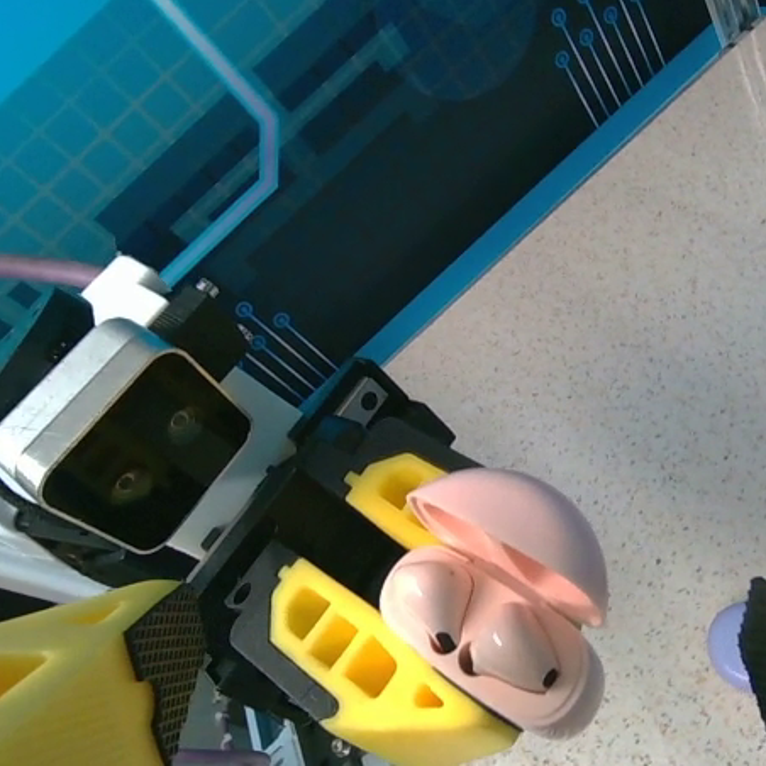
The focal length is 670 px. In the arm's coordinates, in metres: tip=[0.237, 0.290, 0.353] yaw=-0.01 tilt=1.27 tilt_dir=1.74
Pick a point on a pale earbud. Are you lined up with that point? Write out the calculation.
Pale earbud: at (512, 651)
Spot straight below the gripper: (590, 696)
Offset right in the picture ~ -0.011 m
Offset up in the picture ~ 0.008 m
Picture right, in the arm's axes = (cos(yaw), sin(yaw)) = (cos(-0.01), sin(-0.01)) = (1.000, -0.010)
Picture up, in the arm's axes = (-sin(yaw), cos(yaw)) = (0.010, 1.000)
Move = offset right * picture right + offset up * picture up = -0.011 * (1.000, -0.010) + 0.008 * (0.010, 1.000) = (-0.011, 0.008) m
New position = tip + move = (0.237, 0.290) + (-0.011, 0.008) = (0.226, 0.298) m
Length of the move = sqrt((-0.011)**2 + 0.008**2) = 0.014 m
Lined up (within 0.02 m)? 0.014 < 0.02, so yes
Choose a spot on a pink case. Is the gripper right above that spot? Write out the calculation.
Pink case: at (522, 541)
Spot straight below the gripper: (590, 696)
Offset right in the picture ~ 0.000 m
Offset up in the picture ~ 0.021 m
Picture right, in the arm's axes = (cos(yaw), sin(yaw)) = (cos(-0.01), sin(-0.01)) = (1.000, -0.010)
Picture up, in the arm's axes = (-sin(yaw), cos(yaw)) = (0.010, 1.000)
Move = offset right * picture right + offset up * picture up = 0.000 * (1.000, -0.010) + 0.021 * (0.010, 1.000) = (0.000, 0.021) m
New position = tip + move = (0.237, 0.290) + (0.000, 0.021) = (0.237, 0.311) m
Length of the move = sqrt(0.000**2 + 0.021**2) = 0.021 m
Lined up (within 0.02 m)? 0.021 >= 0.02, so no
